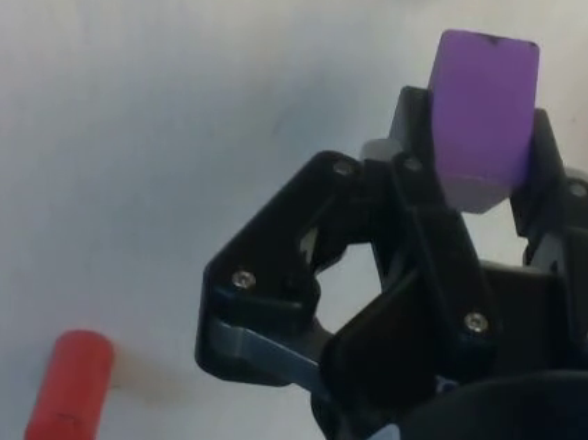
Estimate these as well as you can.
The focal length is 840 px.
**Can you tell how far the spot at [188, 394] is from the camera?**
435 mm

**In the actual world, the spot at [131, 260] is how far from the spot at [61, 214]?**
36 mm

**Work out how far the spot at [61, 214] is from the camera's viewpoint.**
377 mm

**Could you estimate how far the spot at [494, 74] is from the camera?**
216 mm

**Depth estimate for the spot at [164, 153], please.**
361 mm

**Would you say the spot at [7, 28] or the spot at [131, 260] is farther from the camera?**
The spot at [131, 260]

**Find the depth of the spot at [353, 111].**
352 mm

